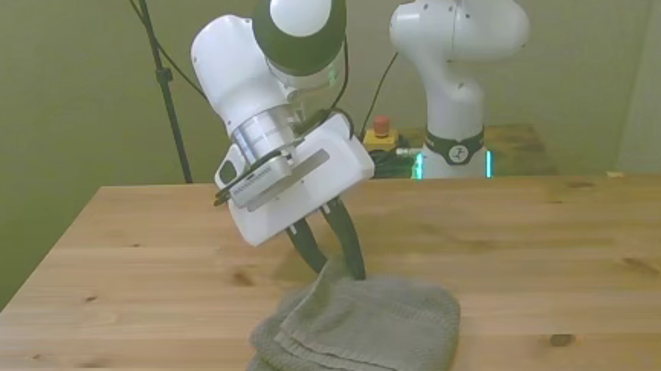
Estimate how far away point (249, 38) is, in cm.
71.0
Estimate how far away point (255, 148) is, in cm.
68.9
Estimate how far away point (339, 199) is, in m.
0.71
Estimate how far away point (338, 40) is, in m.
0.63
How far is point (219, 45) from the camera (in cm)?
68.9
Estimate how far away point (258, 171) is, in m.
0.73
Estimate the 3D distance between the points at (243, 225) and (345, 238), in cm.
14.2
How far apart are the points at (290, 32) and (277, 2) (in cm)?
3.6
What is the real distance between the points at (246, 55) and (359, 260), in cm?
27.2
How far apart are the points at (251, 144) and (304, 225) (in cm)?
12.0
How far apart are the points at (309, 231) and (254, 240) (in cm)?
7.3
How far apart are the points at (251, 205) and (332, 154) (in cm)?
13.9
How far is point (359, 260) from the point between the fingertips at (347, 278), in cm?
3.0
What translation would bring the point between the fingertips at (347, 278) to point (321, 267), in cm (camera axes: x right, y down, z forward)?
-3.2, -1.3, 0.2
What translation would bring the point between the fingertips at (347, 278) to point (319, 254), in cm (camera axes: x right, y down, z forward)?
-3.4, -2.9, 1.1
